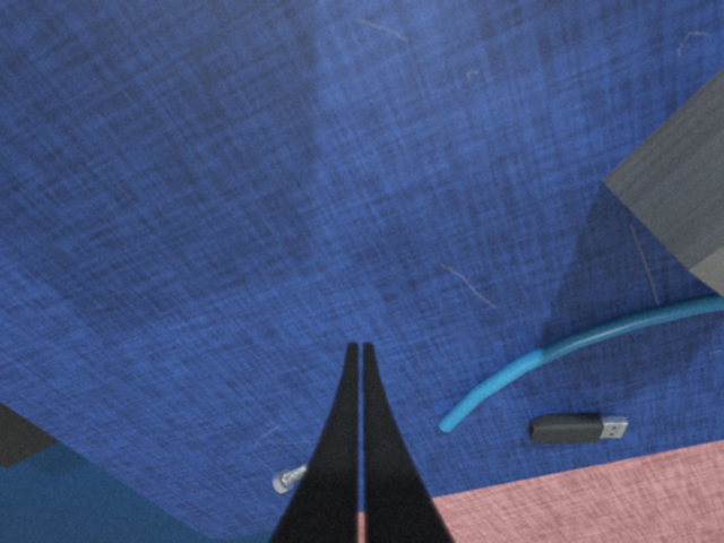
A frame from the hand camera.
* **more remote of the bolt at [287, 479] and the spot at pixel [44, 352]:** the bolt at [287, 479]
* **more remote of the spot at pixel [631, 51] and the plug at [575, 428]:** the plug at [575, 428]
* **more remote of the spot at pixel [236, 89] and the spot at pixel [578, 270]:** the spot at pixel [578, 270]
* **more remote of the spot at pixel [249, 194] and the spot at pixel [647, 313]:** the spot at pixel [647, 313]
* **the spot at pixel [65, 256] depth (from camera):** 16.5cm
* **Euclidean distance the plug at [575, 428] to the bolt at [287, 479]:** 15.3cm
